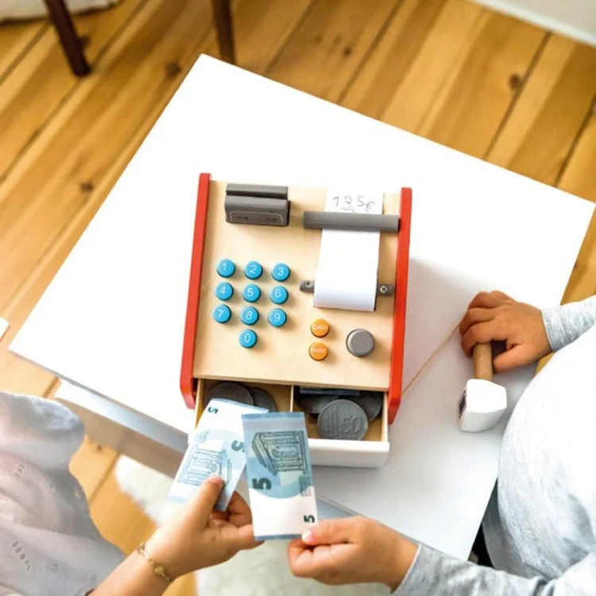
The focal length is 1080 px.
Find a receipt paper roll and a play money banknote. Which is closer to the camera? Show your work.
Receipt paper roll: at (349, 257), depth ≈ 96.2 cm
Play money banknote: at (279, 474), depth ≈ 86.8 cm
Comparison: 86.8 < 96.2
Answer: play money banknote
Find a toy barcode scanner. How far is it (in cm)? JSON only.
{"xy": [481, 394], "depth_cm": 97.0}
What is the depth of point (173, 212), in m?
1.097
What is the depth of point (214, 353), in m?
0.947
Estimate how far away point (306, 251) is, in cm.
97.4
